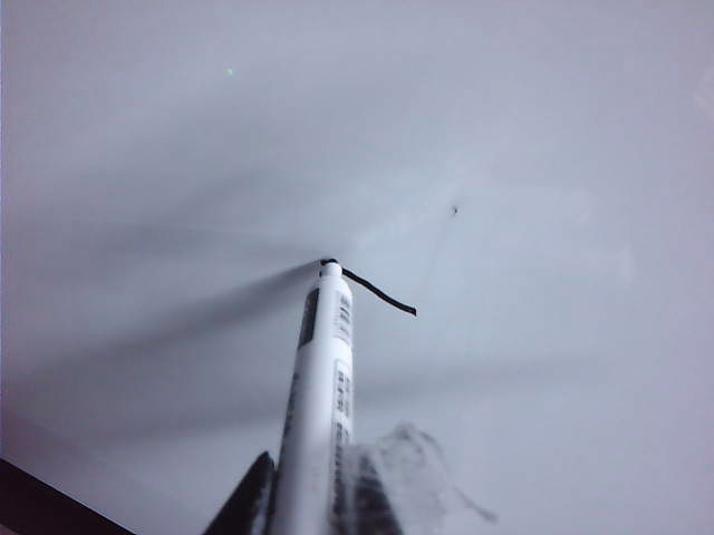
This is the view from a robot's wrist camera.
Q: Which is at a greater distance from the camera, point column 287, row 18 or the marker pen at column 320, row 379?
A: point column 287, row 18
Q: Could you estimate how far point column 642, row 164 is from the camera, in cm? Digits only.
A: 13.9
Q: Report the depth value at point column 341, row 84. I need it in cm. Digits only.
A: 15.8
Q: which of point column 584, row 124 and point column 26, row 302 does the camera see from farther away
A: point column 26, row 302
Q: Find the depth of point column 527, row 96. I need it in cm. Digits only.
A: 14.1
